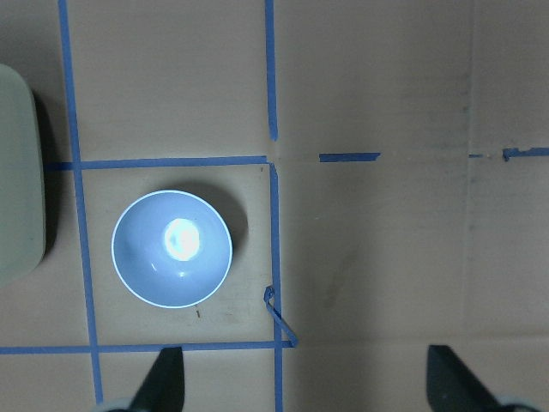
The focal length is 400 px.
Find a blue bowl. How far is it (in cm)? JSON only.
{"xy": [170, 246], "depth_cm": 49.2}
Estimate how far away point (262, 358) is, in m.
0.514
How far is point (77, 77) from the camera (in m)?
0.465
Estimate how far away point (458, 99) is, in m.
0.468
